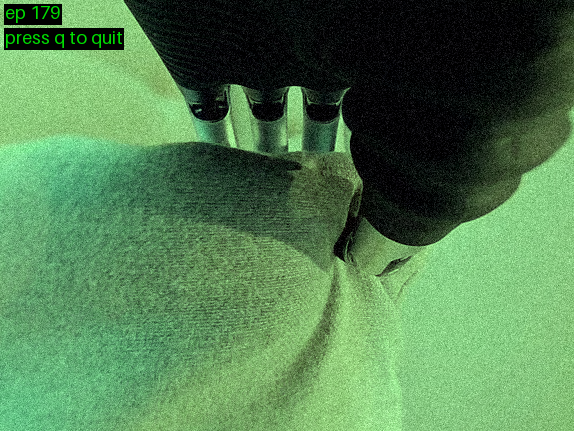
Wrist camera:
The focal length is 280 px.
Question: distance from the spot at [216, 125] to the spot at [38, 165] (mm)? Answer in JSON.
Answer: {"answer_mm": 66}

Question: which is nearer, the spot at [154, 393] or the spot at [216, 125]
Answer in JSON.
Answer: {"answer": "spot at [154, 393]"}

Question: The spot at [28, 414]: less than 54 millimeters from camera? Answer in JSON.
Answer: {"answer": false}

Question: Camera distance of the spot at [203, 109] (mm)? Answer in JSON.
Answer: {"answer_mm": 106}

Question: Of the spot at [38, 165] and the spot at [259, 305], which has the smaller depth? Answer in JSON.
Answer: {"answer": "spot at [259, 305]"}

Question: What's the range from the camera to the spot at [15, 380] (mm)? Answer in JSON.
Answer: {"answer_mm": 105}

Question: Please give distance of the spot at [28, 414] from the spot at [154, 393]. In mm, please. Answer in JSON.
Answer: {"answer_mm": 54}

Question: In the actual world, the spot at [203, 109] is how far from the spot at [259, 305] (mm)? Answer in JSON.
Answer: {"answer_mm": 77}

